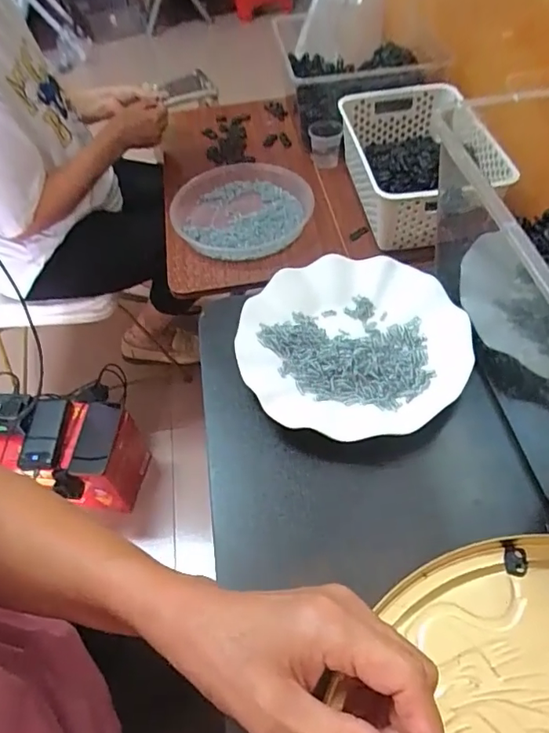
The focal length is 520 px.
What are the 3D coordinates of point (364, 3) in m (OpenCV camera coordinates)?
(0.216, -0.874, 1.255)

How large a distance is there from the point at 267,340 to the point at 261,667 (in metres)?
0.254

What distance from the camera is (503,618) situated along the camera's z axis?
307 mm

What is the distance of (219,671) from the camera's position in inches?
9.44

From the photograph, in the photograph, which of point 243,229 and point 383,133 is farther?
point 383,133

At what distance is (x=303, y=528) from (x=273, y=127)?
41.77 inches

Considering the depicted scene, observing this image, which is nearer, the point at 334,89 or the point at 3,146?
the point at 3,146

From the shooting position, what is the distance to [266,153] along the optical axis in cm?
115.4

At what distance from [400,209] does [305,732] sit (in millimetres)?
696

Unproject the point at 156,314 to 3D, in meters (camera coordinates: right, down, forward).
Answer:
(-0.280, -0.124, 1.237)

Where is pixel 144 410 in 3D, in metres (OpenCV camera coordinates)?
(-0.357, 0.120, 1.432)

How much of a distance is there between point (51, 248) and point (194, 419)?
0.607 meters

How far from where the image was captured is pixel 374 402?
397 mm

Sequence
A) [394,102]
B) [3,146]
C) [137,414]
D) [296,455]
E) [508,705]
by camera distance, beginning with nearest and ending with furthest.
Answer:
[508,705] < [296,455] < [3,146] < [394,102] < [137,414]

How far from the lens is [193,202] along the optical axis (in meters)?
0.968

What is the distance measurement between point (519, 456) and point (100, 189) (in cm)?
104.2

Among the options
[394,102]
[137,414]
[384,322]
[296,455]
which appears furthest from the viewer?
[137,414]

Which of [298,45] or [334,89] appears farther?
[298,45]

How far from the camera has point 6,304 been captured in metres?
1.087

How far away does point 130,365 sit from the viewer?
1.359 m

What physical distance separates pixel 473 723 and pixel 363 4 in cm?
145.5

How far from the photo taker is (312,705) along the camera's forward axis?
226 millimetres

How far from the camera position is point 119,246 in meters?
1.039
